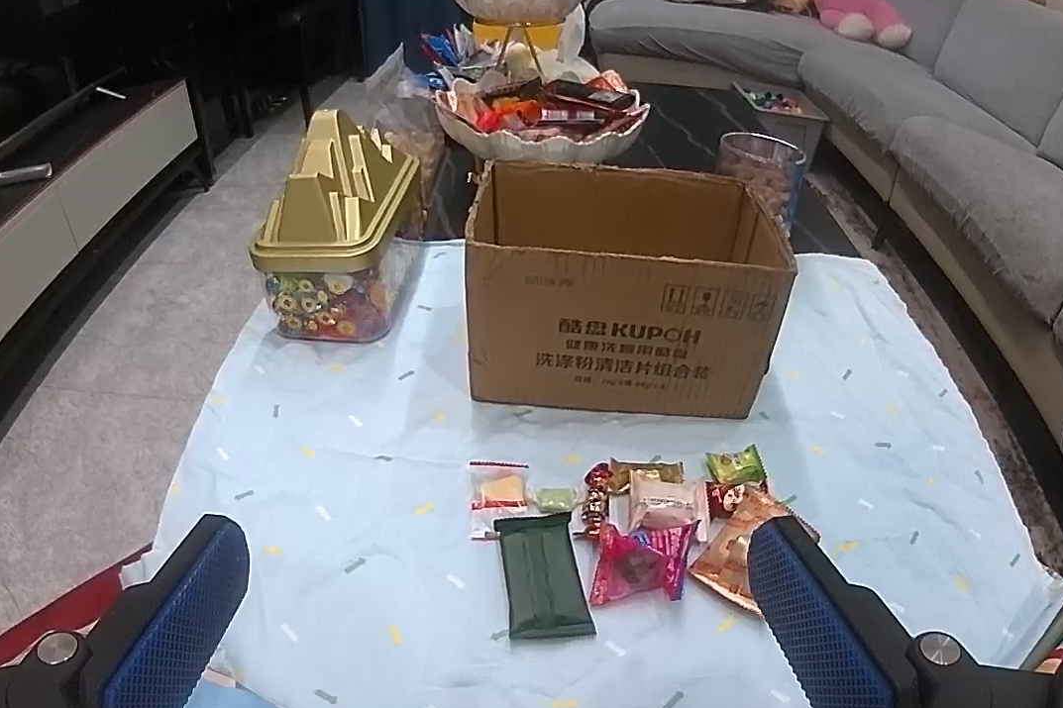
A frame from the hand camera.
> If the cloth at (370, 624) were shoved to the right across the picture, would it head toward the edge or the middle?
The middle.
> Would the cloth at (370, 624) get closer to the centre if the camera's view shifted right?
No.
